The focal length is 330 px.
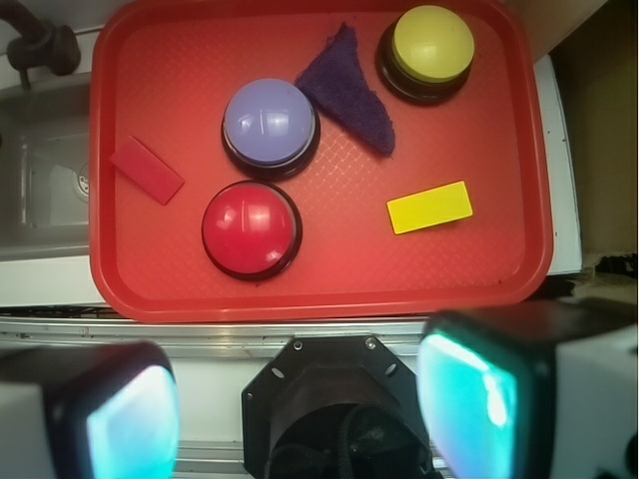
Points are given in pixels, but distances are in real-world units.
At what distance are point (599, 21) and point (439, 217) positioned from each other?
234 millimetres

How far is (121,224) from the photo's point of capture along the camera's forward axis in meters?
0.291

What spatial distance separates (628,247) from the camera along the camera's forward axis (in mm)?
263

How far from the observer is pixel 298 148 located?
0.871 feet

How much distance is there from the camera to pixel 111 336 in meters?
0.284

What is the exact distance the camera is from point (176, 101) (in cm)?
29.7

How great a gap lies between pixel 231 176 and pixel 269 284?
0.338 feet

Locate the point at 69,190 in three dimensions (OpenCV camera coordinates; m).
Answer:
(-0.216, -0.050, 0.292)

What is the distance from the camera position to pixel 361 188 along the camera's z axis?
0.298m

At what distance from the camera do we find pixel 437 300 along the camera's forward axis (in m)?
0.282

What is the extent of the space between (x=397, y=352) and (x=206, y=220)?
193 millimetres

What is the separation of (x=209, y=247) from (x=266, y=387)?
122 millimetres

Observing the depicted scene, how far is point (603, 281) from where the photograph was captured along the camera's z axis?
11.44 inches

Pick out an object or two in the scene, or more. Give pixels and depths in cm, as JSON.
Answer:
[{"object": "yellow button", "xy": [431, 47], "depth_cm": 27.2}, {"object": "red button", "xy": [251, 227], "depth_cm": 26.0}, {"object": "lavender button", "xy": [269, 121], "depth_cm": 25.9}, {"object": "red wedge", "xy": [147, 169], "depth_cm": 28.4}, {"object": "red tray", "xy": [319, 289], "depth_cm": 29.4}, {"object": "yellow block", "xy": [429, 207], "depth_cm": 28.6}]

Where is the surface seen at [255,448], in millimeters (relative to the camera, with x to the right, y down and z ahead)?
(-38, 161, 253)
